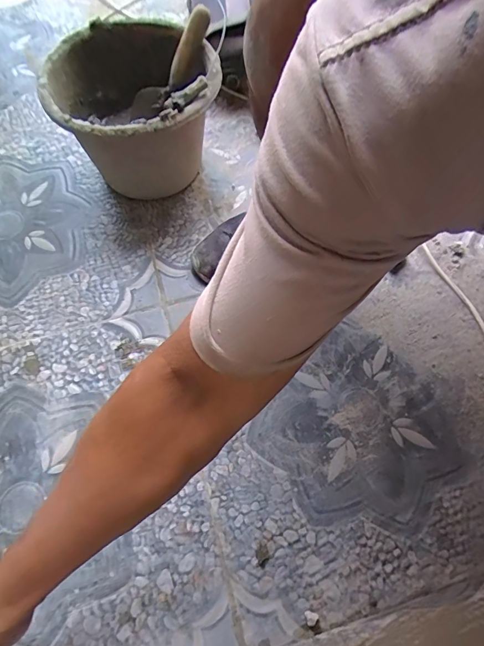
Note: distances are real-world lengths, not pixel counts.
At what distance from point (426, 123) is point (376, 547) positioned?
54.0cm

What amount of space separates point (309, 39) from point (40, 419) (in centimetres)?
59.1

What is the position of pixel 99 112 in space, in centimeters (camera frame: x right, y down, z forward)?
(-28.0, -41.4, 77.1)

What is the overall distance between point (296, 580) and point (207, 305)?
1.425 feet

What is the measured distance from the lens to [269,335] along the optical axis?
24.0 cm

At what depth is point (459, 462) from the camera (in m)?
0.57

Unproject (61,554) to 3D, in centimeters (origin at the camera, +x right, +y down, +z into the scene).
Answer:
(-14.4, 18.5, 31.3)

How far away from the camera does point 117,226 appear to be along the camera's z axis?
732 millimetres

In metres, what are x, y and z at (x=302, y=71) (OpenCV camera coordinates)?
(0.028, -0.117, 0.182)

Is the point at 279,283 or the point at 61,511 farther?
the point at 61,511

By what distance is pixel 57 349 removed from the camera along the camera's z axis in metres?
0.63

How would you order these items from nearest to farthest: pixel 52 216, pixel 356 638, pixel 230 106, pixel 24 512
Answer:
pixel 356 638
pixel 24 512
pixel 52 216
pixel 230 106

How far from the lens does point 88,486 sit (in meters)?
0.30

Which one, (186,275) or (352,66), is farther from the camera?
(186,275)

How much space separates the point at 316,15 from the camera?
0.18 metres

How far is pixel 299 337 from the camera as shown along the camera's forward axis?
0.808 ft

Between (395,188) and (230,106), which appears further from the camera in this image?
(230,106)

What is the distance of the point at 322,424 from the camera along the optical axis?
23.17 inches

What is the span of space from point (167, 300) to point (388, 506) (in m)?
0.46

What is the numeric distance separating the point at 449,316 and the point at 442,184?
1.849 ft

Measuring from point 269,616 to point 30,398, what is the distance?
0.45 m

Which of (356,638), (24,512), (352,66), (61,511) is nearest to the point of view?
(352,66)

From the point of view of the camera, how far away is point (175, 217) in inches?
29.23
